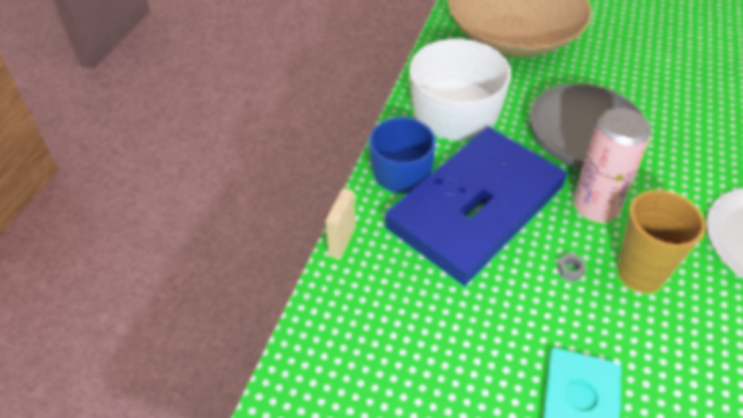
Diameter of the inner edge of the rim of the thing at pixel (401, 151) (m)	0.070
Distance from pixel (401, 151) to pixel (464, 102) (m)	0.098
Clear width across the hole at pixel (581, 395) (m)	0.031
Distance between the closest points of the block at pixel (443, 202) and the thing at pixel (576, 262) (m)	0.056
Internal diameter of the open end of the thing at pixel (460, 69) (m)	0.121
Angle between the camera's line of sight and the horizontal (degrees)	51
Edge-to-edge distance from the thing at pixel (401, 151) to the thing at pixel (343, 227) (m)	0.063
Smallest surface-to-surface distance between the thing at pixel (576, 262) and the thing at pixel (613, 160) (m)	0.061
